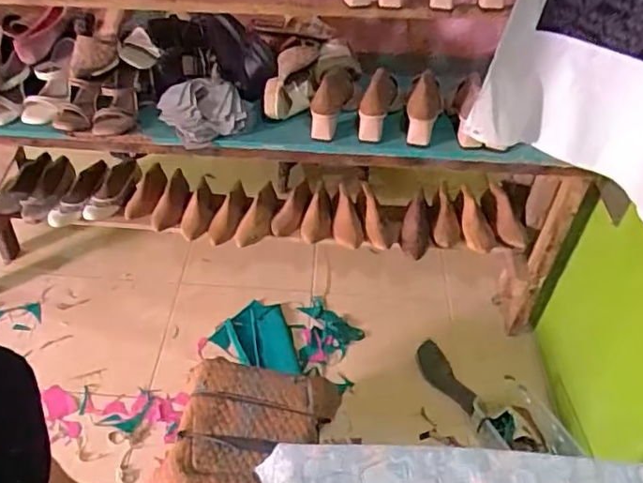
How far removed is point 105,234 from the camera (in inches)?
77.42

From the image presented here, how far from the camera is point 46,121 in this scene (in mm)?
1335

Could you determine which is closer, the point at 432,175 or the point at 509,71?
the point at 509,71

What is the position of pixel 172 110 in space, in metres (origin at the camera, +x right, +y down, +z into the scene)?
(-0.316, -0.278, 1.259)

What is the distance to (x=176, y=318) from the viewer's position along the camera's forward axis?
1.733 m

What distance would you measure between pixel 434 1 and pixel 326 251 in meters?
0.803

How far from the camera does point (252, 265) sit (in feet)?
6.086

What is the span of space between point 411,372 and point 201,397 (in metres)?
0.616

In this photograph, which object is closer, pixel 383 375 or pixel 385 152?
pixel 385 152

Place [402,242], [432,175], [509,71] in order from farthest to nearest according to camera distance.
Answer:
[432,175], [402,242], [509,71]

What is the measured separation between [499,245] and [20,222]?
1.478 m

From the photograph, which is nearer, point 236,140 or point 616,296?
point 236,140

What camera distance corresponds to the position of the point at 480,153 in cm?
130.2

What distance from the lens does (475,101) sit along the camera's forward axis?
1.221m

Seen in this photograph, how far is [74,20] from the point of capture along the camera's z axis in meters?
1.419

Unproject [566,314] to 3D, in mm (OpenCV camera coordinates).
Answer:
(634, 191, 1598)

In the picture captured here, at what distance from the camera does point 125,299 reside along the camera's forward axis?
5.893 ft

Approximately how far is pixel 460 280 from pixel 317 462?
1.221 meters

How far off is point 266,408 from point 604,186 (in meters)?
0.857

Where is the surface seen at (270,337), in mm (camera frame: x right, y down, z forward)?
(-145, 270, 1679)

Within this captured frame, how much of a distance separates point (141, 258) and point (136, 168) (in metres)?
0.290

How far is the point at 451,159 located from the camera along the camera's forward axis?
4.187 feet

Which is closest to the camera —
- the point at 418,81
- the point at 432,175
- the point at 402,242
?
the point at 418,81
